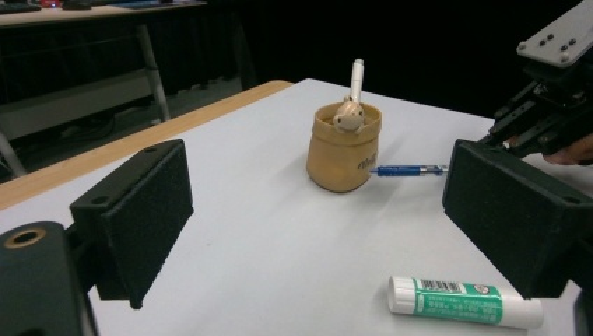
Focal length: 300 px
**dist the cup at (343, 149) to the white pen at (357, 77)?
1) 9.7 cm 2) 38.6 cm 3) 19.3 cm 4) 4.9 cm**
1)

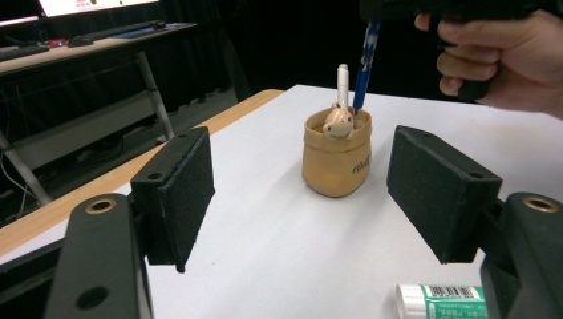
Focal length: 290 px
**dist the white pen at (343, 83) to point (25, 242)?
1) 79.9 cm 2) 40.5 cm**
2)

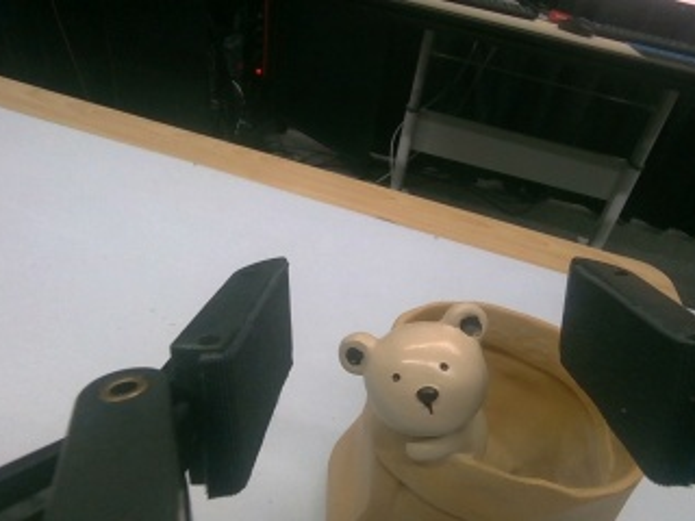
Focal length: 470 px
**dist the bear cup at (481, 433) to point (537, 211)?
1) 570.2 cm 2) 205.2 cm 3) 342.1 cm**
2)

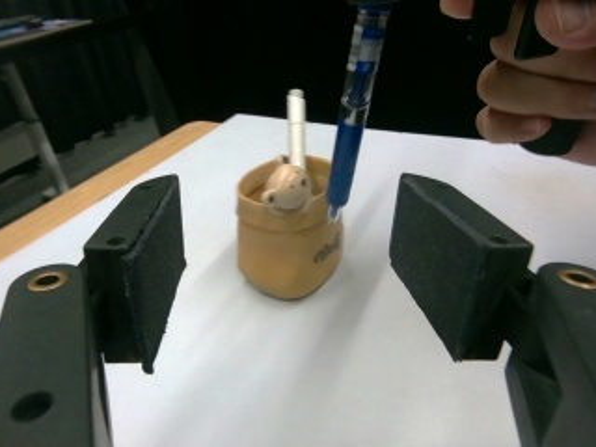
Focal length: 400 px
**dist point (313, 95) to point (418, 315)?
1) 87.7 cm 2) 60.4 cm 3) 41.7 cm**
1)

